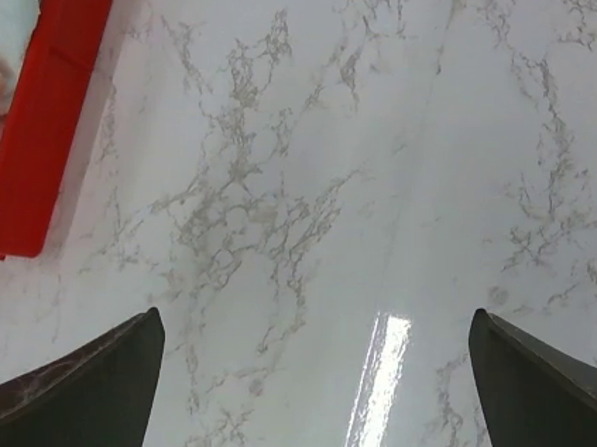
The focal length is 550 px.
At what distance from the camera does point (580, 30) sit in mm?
367

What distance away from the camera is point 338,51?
17.90 inches

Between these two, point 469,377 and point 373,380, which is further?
point 373,380

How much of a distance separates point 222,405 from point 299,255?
0.441 ft

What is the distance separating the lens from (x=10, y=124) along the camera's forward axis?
511 mm

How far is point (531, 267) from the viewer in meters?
0.348

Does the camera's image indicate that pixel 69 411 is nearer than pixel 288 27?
Yes

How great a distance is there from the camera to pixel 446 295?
370 mm

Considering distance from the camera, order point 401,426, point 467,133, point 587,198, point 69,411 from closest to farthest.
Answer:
point 69,411 < point 587,198 < point 401,426 < point 467,133

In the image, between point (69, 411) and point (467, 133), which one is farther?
point (467, 133)

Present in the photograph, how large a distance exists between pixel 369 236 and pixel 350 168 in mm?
56

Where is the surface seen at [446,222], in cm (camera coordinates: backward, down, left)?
(-38.1, -0.1, -10.3)

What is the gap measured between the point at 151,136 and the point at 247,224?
14.8 centimetres

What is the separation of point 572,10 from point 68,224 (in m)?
0.481

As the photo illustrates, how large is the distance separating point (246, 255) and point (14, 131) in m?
0.249

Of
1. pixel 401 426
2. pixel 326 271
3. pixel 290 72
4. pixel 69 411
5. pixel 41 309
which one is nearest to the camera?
pixel 69 411

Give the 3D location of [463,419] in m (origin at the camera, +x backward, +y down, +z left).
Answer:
(-0.346, 0.127, -0.107)

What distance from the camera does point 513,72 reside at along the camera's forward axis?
0.382 m

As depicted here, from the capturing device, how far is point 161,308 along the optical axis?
484 mm

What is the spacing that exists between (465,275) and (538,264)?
47mm

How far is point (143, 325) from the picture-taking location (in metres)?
0.137

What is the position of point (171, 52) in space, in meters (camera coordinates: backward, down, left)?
(-0.545, -0.164, 0.122)

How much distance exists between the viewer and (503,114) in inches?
14.92
